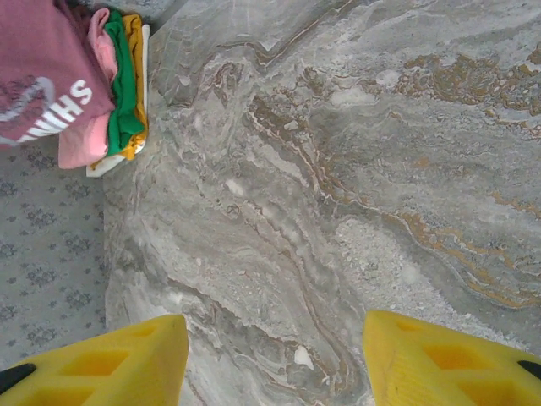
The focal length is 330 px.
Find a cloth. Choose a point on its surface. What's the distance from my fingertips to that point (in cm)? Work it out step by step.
Where the fingertips would meet: pixel (275, 328), depth ≈ 9.3 cm
Cloth: pixel (124, 124), depth ≈ 49.0 cm
Ahead = object depth - fingertip depth = 49.0 - 9.3 = 39.7 cm
Right of the fingertips ≈ -22.0 cm
Down from the fingertips ≈ -15.3 cm
Distance = √(ahead² + right² + down²) = √(39.7² + (-22.0)² + (-15.3)²) = 47.9 cm
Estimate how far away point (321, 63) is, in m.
0.271
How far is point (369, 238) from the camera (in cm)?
23.9
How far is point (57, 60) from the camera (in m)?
0.457
